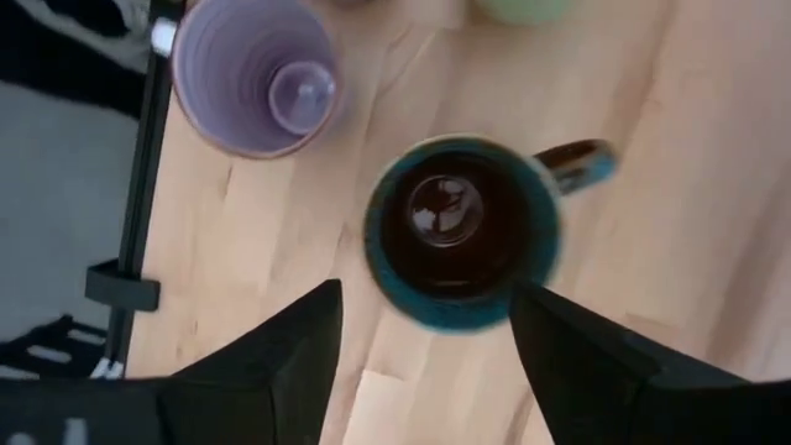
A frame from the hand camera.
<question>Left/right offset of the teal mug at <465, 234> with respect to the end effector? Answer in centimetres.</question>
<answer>Estimate: 4.4 cm right.</answer>
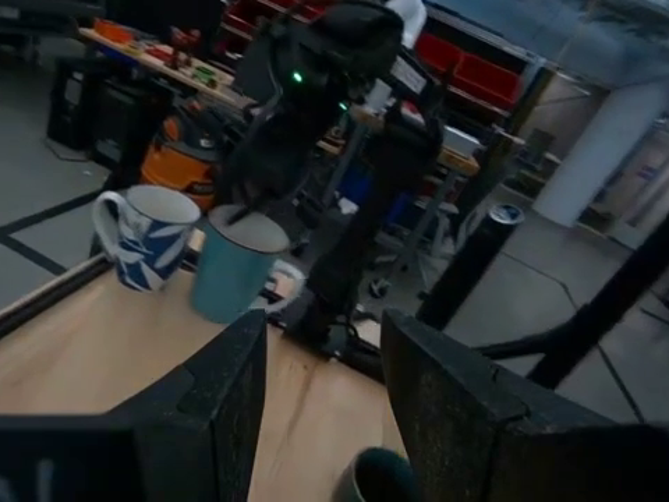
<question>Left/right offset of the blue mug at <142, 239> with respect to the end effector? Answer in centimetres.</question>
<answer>Estimate: 17.0 cm left.</answer>
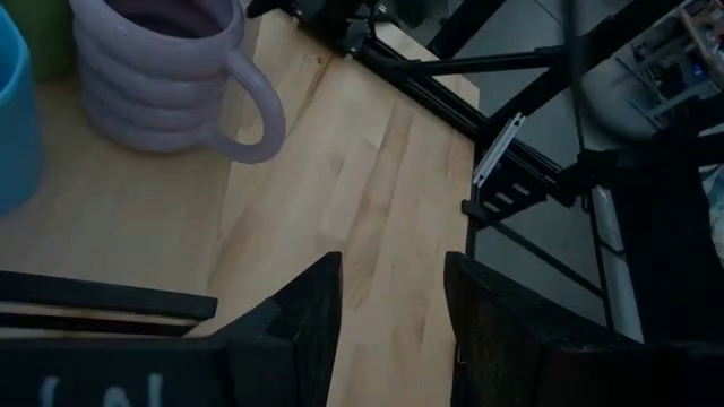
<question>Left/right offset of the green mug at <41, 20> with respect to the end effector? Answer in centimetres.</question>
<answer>Estimate: 19.1 cm left.</answer>
